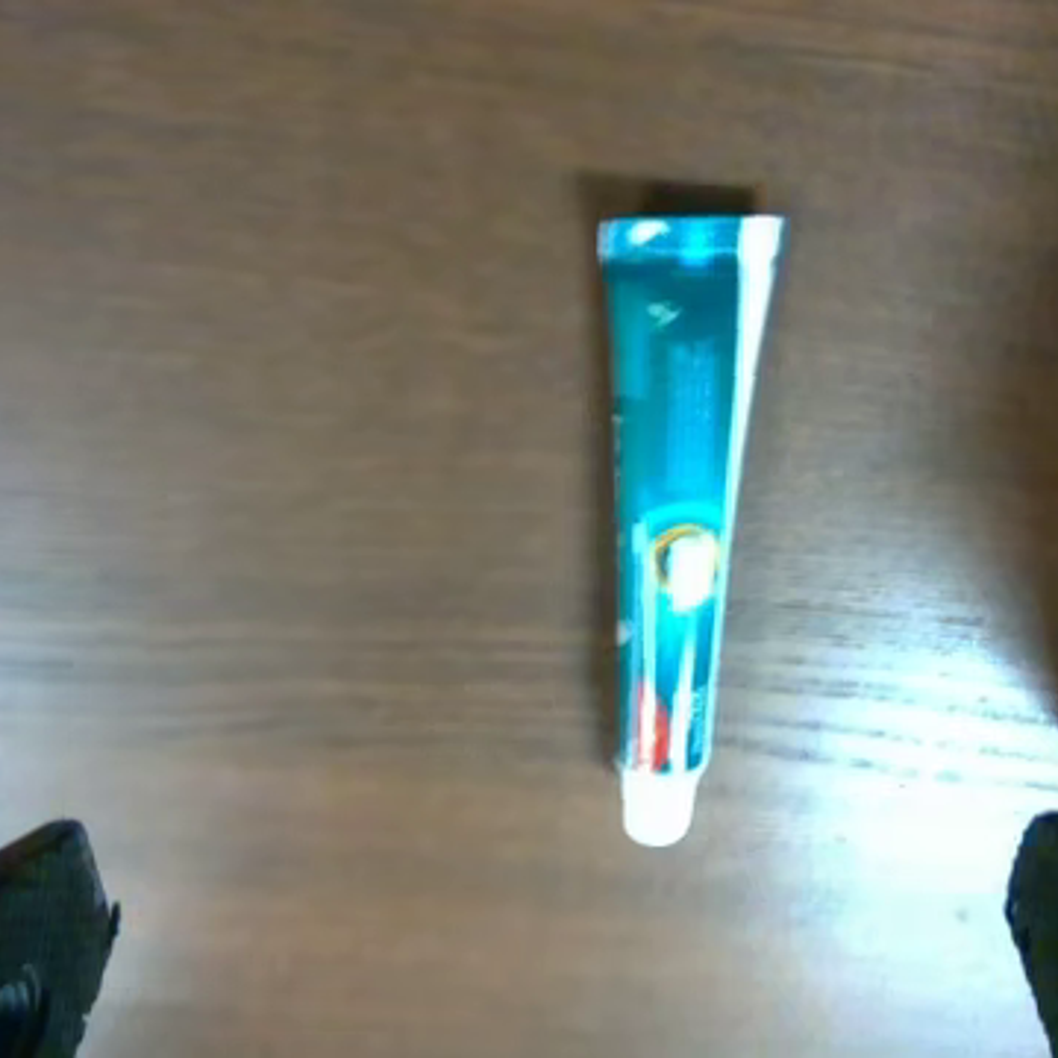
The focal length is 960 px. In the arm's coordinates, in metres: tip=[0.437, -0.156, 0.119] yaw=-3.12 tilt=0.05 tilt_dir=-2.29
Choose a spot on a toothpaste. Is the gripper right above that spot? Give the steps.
Toothpaste: at (677, 504)
Spot straight below the gripper: (547, 451)
Error right in the image ≈ 0.027 m
Error up in the image ≈ -0.005 m
Image right, in the arm's axes = (cos(yaw), sin(yaw)) = (cos(-3.12), sin(-3.12)) = (-1.000, -0.022)
Image up, in the arm's axes = (-sin(yaw), cos(yaw)) = (0.022, -1.000)
Move = error right × image right + error up × image up = 0.027 × (-1.000, -0.022) + (-0.005) × (0.022, -1.000) = (-0.027, 0.004) m
New position = tip + move = (0.437, -0.156) + (-0.027, 0.004) = (0.410, -0.152) m
Length of the move = √((-0.027)² + 0.004²) = 0.027 m
Lined up (within 0.02 m)? 0.027 ≥ 0.02, so no
